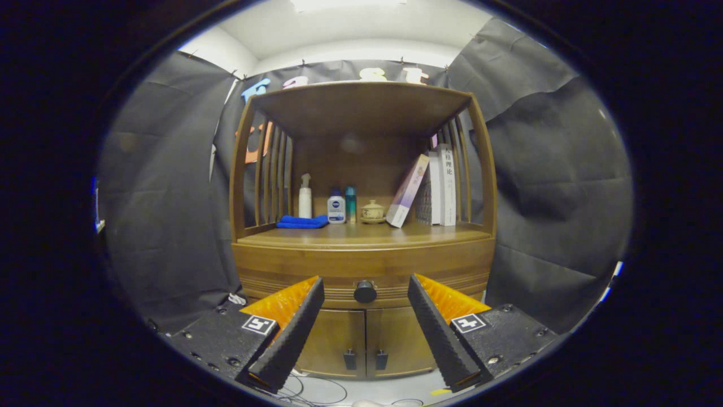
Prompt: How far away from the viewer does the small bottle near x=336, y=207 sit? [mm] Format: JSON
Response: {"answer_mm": 619}

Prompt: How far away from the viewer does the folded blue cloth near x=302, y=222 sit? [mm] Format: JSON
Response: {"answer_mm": 511}

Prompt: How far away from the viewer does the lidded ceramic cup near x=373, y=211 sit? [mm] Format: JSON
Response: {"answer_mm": 588}

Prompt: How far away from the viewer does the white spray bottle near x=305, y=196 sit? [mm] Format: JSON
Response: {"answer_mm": 608}

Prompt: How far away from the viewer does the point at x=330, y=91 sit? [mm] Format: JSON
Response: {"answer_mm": 337}

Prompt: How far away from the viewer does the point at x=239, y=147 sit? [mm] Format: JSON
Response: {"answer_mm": 299}

